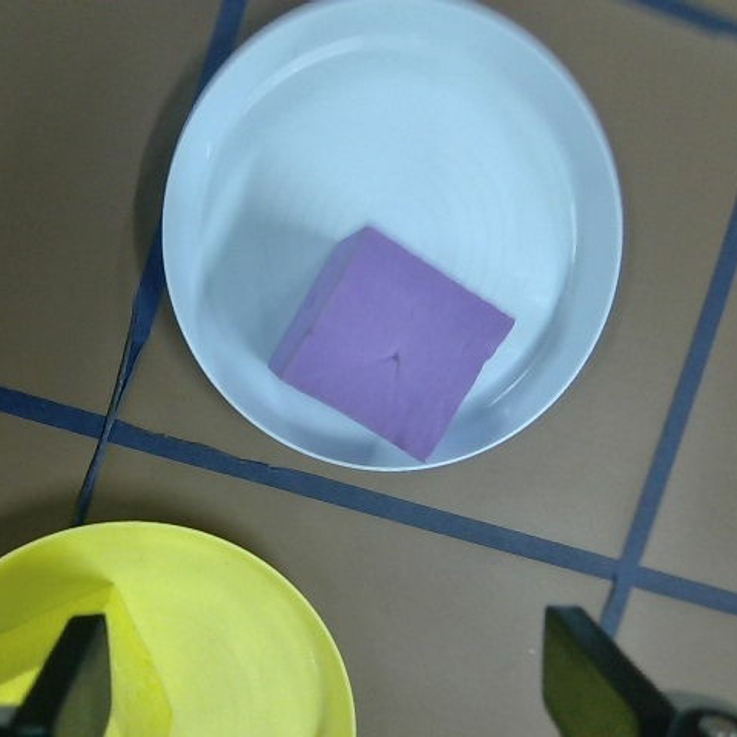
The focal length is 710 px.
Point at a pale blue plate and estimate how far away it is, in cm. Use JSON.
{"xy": [512, 137], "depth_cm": 29.6}
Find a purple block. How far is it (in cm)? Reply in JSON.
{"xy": [392, 343], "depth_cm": 23.8}
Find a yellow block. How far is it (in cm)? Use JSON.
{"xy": [135, 654], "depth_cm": 29.0}
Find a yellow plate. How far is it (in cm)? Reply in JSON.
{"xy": [281, 614], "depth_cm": 30.1}
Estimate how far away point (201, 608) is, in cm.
30.1
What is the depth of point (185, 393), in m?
0.298
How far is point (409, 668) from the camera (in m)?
0.316
